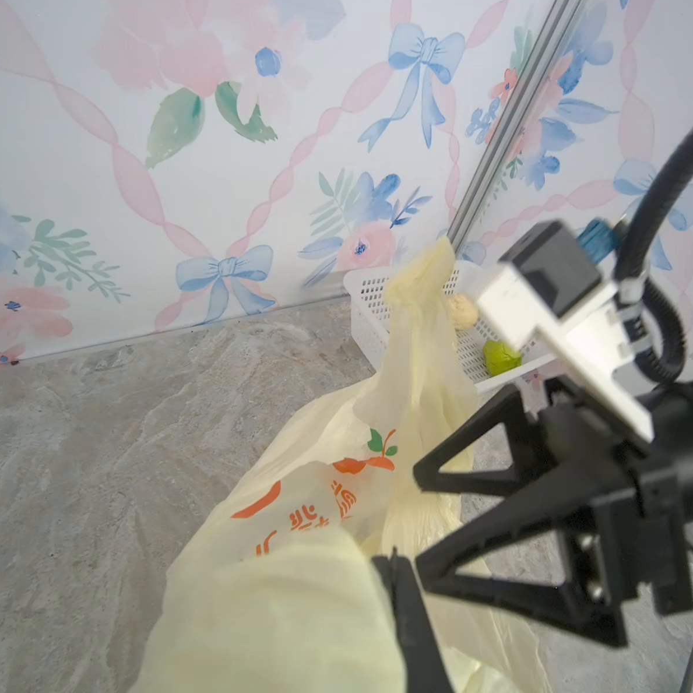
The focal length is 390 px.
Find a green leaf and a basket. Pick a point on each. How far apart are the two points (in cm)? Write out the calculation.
Green leaf: at (179, 118), depth ≈ 42.5 cm
Basket: at (365, 281), depth ≈ 64.4 cm
Offset across the image ≈ 22.9 cm
Depth offset = 64.4 - 42.5 = 21.9 cm
Total distance = √(offset across the image² + depth offset²) = √(22.9² + 21.9²) = 31.7 cm
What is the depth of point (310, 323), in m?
0.673
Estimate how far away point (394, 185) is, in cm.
68.7
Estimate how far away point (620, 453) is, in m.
0.153
